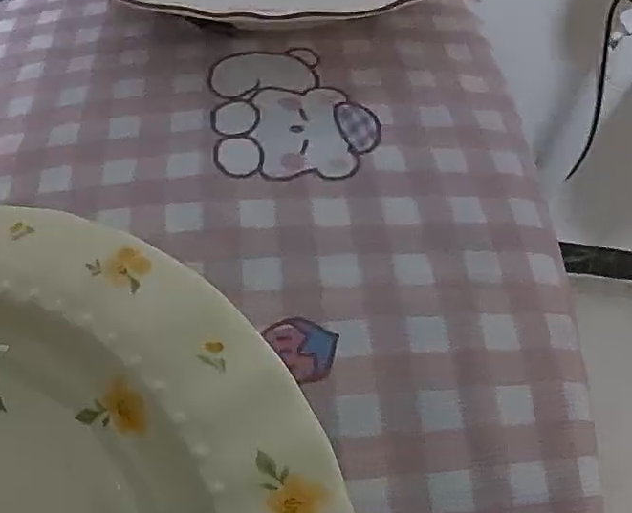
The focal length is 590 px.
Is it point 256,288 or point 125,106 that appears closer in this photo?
point 256,288

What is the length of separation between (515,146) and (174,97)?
13.5 centimetres

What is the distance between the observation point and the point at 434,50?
10.15 inches

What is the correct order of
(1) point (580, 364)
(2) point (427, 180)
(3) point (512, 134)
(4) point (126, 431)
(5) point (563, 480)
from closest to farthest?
(4) point (126, 431)
(5) point (563, 480)
(1) point (580, 364)
(2) point (427, 180)
(3) point (512, 134)

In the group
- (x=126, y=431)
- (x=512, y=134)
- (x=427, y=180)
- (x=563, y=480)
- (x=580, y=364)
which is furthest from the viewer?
(x=512, y=134)

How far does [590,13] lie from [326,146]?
0.558 m

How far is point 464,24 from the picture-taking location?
0.900 feet

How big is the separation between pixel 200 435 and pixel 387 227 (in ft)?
0.361

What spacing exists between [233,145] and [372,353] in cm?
9.3

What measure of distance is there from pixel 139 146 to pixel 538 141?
0.699 meters

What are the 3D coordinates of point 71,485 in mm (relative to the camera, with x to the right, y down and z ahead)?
(-56, 50, 118)

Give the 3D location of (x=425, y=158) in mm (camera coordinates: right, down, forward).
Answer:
(41, -38, 217)

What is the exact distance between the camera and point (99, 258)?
0.424ft

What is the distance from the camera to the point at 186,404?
110mm

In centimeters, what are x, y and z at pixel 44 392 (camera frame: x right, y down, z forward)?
(-6.3, 2.9, 12.3)

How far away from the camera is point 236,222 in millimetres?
193

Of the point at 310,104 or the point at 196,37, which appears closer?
the point at 310,104

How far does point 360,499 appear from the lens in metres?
0.146

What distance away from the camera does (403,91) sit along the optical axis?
23.8cm

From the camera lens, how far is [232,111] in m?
0.223

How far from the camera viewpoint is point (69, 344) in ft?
0.395

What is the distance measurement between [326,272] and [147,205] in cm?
6.5
